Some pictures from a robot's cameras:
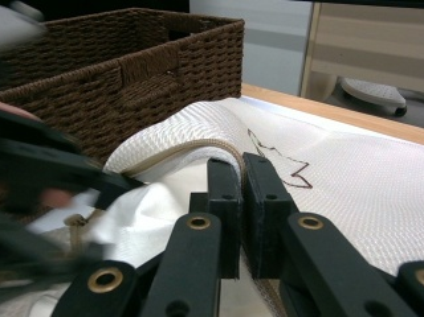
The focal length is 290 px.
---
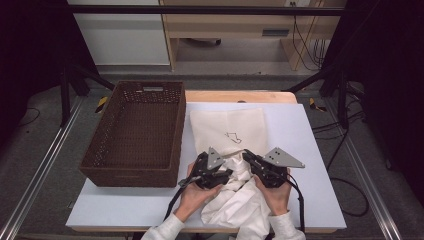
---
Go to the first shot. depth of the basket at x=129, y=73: 29.6 cm
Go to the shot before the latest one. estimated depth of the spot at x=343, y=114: 43.3 cm
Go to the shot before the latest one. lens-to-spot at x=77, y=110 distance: 26.9 cm
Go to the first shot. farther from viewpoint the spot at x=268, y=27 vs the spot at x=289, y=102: The spot at x=268, y=27
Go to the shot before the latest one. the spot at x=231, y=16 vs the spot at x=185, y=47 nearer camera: The spot at x=185, y=47
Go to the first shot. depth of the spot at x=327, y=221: 7.1 cm
